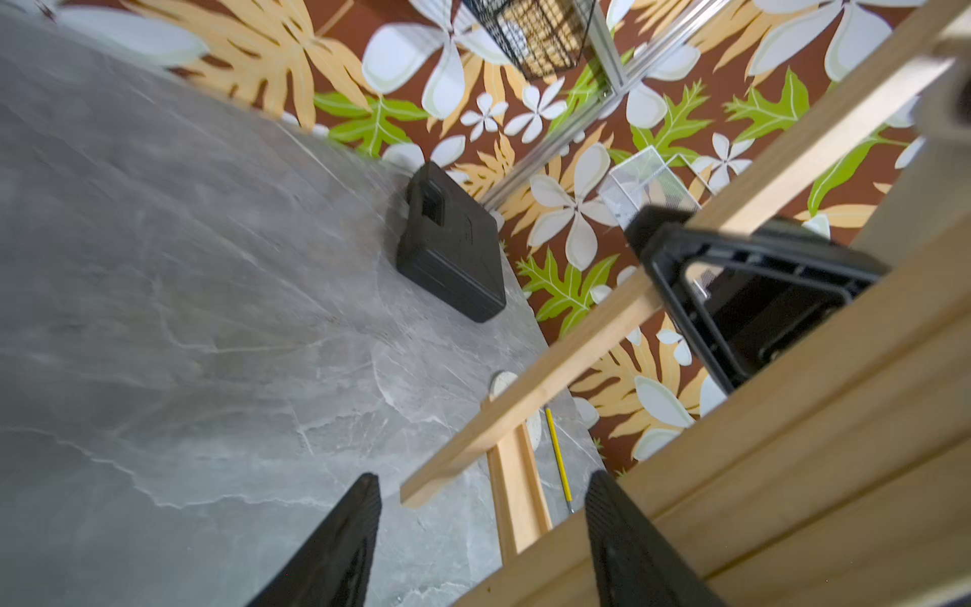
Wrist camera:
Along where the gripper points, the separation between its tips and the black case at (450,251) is 0.42 m.
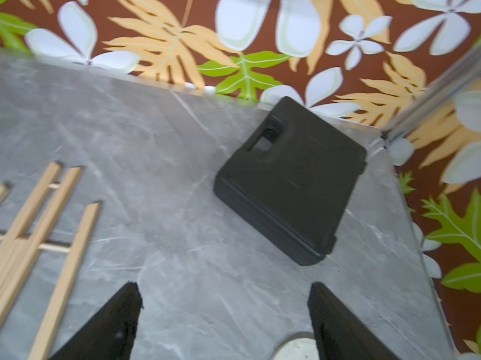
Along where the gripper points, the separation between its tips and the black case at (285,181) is 0.23 m.
